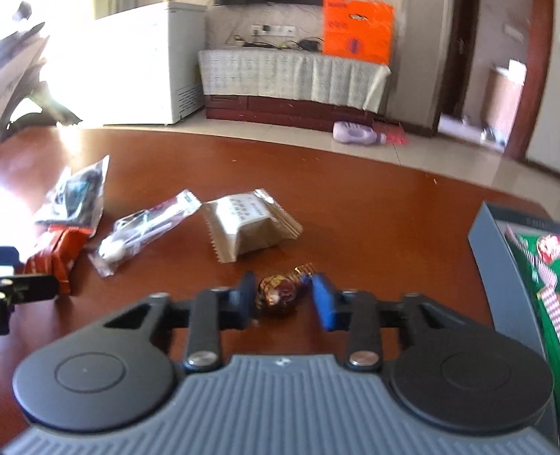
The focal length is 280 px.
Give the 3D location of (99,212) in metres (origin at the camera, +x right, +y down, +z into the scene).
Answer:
(-0.162, -0.012, 0.209)

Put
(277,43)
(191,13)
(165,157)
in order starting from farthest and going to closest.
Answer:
1. (277,43)
2. (191,13)
3. (165,157)

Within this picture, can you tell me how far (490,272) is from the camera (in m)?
0.17

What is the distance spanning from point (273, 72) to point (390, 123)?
0.96m

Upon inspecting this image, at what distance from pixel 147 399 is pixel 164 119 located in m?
1.99

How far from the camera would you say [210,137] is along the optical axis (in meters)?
0.38

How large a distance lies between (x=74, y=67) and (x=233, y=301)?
2543 mm

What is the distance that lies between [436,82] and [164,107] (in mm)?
1993

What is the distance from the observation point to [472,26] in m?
1.95

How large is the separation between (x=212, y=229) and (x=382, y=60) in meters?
1.64

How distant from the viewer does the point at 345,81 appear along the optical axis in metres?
1.47

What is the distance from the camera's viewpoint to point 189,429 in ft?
0.13

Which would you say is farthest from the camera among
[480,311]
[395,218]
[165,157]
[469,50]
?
[469,50]

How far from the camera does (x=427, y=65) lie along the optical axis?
5.076ft

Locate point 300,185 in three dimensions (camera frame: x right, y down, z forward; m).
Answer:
(0.022, -0.043, 0.283)

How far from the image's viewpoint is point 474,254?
0.20 meters

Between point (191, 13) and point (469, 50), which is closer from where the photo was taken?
point (191, 13)

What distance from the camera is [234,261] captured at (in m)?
0.18

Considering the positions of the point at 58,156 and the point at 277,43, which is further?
the point at 277,43

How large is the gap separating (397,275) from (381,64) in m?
1.61

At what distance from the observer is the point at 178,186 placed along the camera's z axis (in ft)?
0.89

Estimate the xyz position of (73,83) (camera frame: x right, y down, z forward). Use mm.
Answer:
(-1765, -1184, 1577)

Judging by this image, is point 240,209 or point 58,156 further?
point 58,156
